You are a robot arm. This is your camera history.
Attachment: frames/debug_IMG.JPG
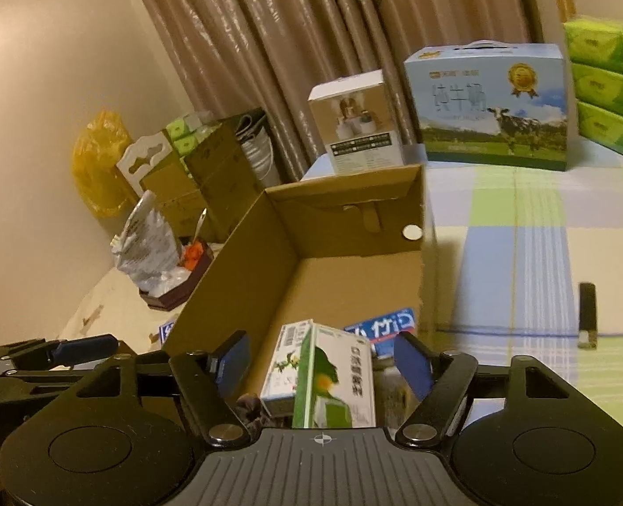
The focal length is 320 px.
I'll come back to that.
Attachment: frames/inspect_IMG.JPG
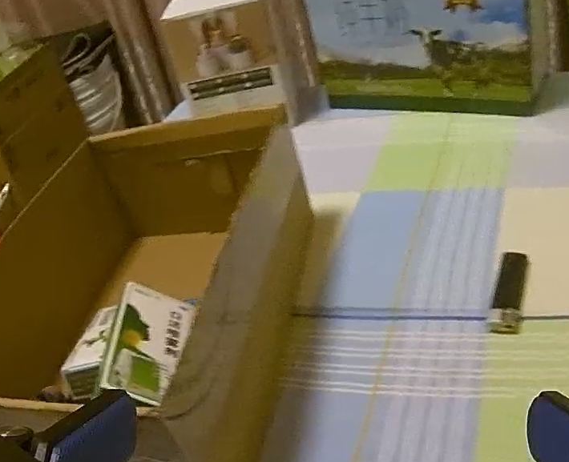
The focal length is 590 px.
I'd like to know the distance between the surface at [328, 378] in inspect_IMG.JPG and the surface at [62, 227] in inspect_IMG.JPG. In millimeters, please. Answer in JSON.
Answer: {"value_mm": 286}
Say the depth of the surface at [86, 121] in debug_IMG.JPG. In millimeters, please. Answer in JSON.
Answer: {"value_mm": 1299}
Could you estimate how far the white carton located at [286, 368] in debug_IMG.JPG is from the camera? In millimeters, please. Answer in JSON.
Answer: {"value_mm": 295}
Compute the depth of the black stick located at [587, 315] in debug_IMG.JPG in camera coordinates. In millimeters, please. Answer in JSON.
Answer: {"value_mm": 253}
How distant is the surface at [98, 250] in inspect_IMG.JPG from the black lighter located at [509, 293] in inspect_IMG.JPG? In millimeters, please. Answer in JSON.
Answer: {"value_mm": 393}
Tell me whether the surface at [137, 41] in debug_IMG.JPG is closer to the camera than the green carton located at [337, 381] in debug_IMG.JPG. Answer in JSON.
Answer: {"value": false}
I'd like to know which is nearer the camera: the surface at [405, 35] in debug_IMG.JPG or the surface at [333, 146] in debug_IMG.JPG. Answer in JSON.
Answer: {"value": "surface at [333, 146] in debug_IMG.JPG"}
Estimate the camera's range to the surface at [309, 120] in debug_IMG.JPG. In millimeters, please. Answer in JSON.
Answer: {"value_mm": 1578}
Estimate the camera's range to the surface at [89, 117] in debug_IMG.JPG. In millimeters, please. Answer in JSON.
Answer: {"value_mm": 1309}
